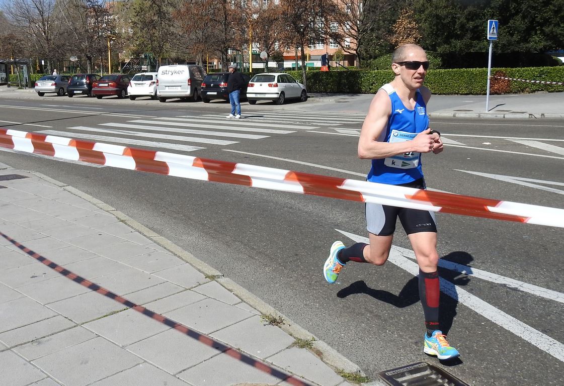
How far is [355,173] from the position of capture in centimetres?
883

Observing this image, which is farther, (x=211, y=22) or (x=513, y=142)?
(x=211, y=22)

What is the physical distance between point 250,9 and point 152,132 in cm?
3126

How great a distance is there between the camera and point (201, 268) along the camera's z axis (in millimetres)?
4645

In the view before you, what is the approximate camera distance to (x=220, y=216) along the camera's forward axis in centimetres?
665

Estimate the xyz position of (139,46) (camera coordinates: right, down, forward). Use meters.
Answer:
(-15.45, -15.81, 60.44)

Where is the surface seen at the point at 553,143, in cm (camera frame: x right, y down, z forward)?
(580, -106, 1194)

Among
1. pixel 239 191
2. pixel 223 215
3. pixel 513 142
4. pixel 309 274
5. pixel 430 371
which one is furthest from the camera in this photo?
pixel 513 142

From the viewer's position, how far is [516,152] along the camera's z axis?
10.8 metres

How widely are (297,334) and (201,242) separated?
2442 millimetres

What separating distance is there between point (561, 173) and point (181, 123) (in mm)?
11405

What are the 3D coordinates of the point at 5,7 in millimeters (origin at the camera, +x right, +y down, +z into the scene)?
(-28240, -18921, 57031)

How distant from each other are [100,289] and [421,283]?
7.76 feet

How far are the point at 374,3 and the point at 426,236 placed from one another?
41.4 meters

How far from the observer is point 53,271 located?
4.61m

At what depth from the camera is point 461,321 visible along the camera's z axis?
12.6 ft

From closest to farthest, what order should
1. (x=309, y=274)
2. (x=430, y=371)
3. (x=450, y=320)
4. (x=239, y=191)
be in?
(x=430, y=371)
(x=450, y=320)
(x=309, y=274)
(x=239, y=191)

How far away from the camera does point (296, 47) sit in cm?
3148

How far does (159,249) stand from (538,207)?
3.36 meters

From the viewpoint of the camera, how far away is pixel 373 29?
46156 millimetres

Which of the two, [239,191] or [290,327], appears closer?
[290,327]

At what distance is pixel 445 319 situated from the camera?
151 inches

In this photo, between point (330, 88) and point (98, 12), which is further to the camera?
point (98, 12)
